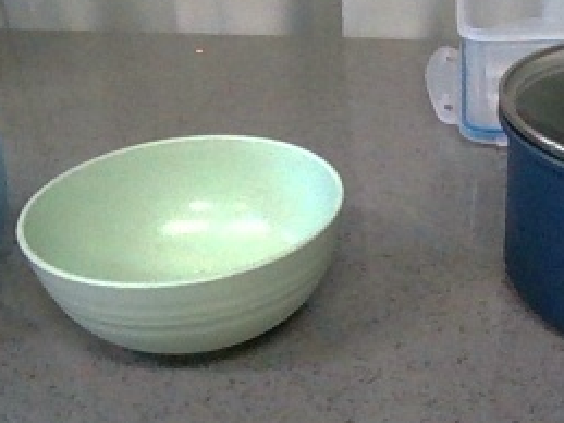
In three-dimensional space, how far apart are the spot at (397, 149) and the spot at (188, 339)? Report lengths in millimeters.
246mm.

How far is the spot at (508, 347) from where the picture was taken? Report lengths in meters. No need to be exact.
0.36m.

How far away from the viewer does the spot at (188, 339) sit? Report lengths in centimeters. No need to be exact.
34cm.

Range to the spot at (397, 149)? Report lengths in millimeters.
544mm.

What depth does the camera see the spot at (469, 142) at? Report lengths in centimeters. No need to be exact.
54cm.

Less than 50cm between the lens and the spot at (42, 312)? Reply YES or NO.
YES.

